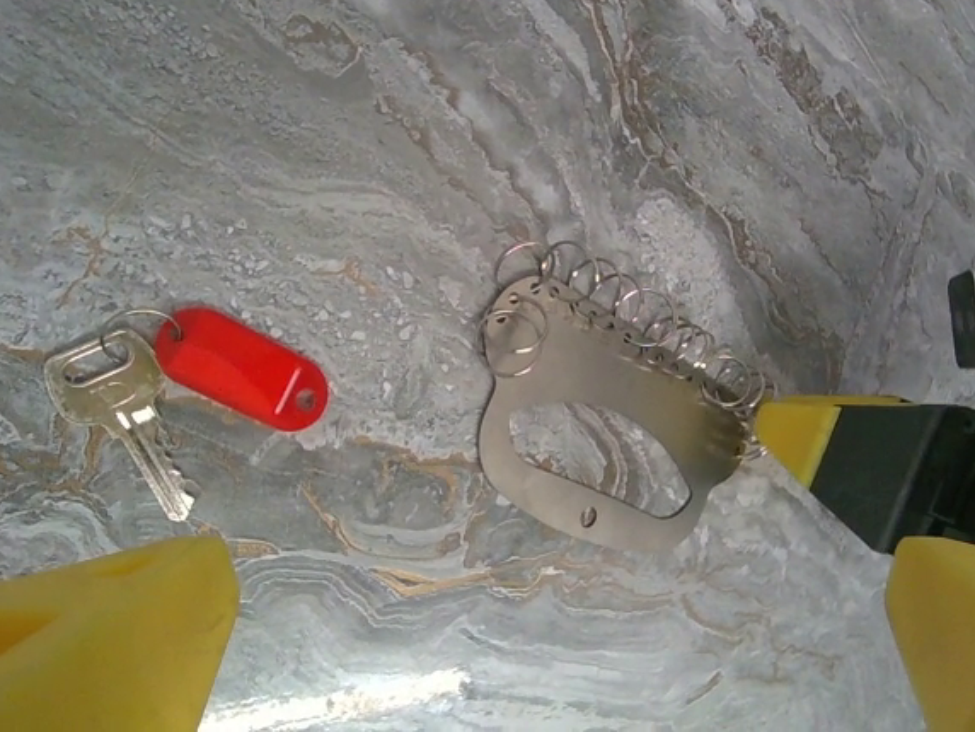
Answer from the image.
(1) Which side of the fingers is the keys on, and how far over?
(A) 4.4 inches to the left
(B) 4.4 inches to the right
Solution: (A) 4.4 inches to the left
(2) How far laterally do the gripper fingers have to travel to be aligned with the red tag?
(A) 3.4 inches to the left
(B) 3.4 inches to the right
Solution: (A) 3.4 inches to the left
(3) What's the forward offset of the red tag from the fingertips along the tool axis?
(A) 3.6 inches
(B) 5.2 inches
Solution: (A) 3.6 inches
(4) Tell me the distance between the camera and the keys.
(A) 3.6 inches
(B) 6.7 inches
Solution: (B) 6.7 inches
